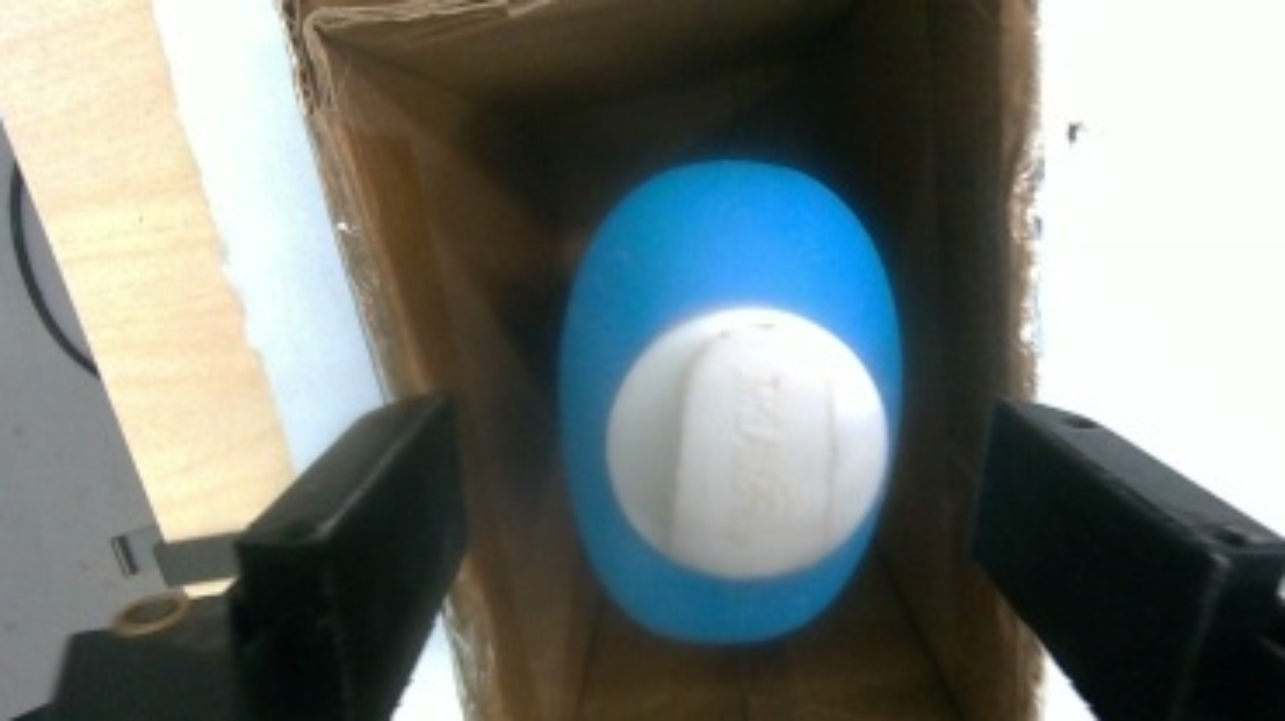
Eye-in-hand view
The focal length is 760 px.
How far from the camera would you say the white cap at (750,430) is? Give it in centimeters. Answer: The camera is 8.4 cm from the white cap at (750,430).
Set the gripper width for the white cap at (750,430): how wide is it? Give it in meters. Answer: That'd be about 0.032 m.
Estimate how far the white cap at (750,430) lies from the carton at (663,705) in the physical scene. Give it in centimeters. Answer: approx 11.6 cm
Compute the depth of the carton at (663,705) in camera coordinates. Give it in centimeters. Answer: Close to 17.9 cm.
